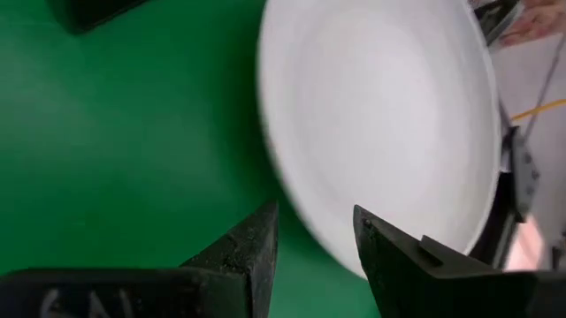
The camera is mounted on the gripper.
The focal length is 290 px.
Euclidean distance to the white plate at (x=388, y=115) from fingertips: 11cm
